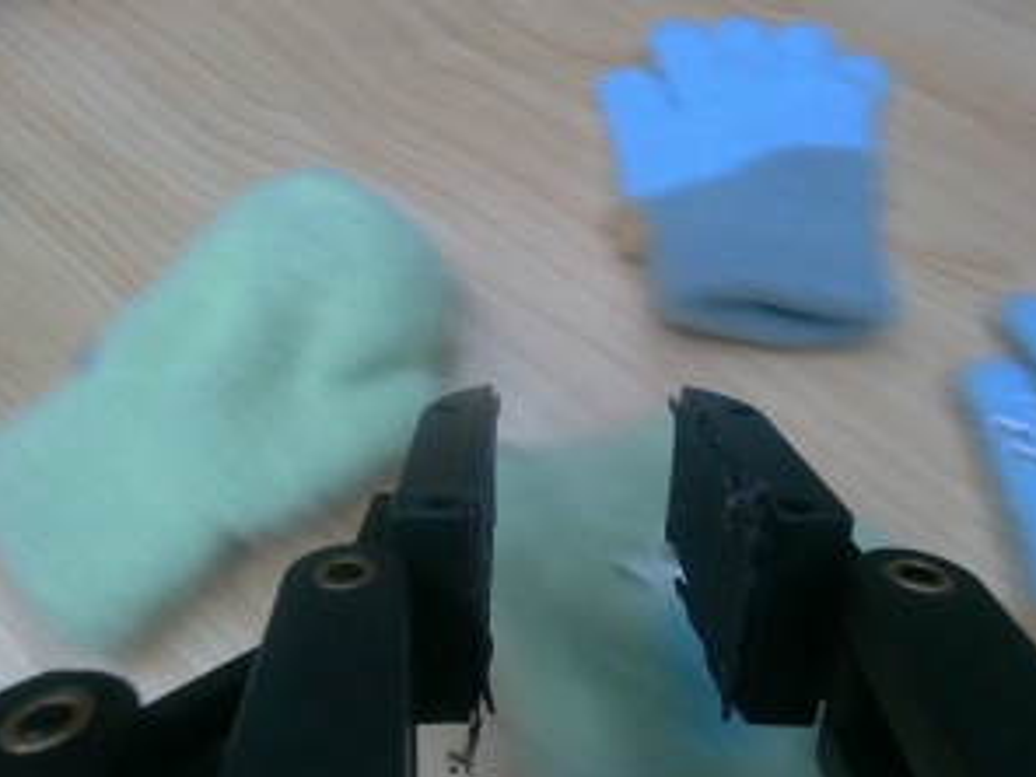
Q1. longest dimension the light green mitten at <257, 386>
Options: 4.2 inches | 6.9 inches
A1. 4.2 inches

